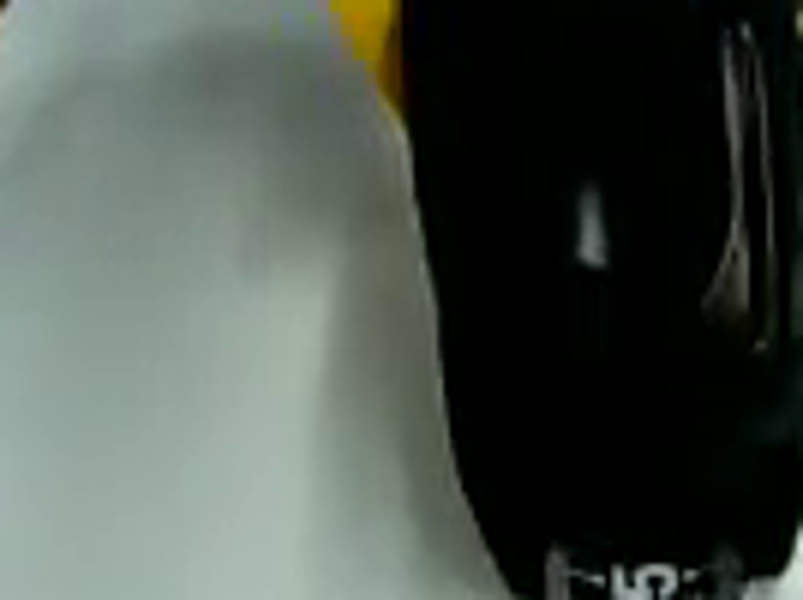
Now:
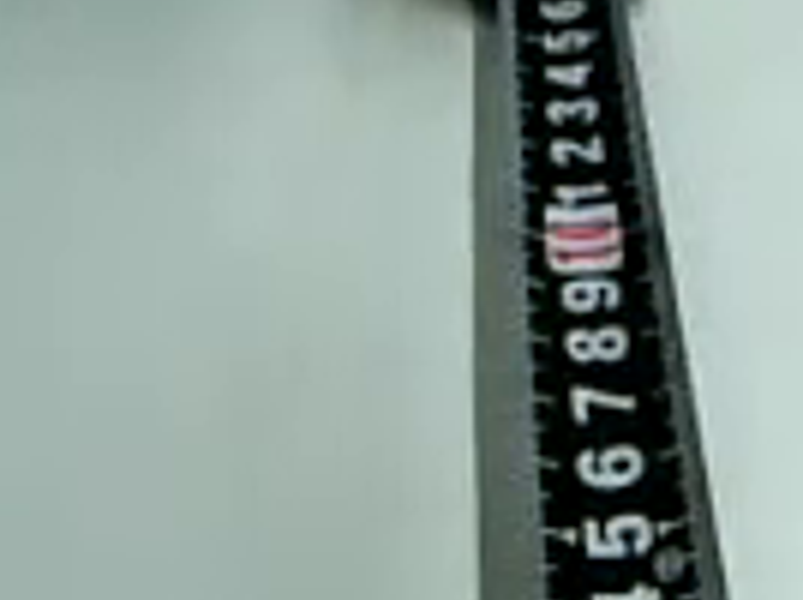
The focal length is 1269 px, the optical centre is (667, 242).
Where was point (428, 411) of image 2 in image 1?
out of view
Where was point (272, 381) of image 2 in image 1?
out of view
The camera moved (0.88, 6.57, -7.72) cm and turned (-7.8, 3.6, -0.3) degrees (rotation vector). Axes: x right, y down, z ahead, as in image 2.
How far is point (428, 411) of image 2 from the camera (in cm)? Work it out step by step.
Same point in image 1: out of view, so can't triangulate
Depth ~ 18.2 cm
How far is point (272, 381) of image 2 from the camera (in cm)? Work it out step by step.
Same point in image 1: out of view, so can't triangulate
Depth ~ 18.5 cm
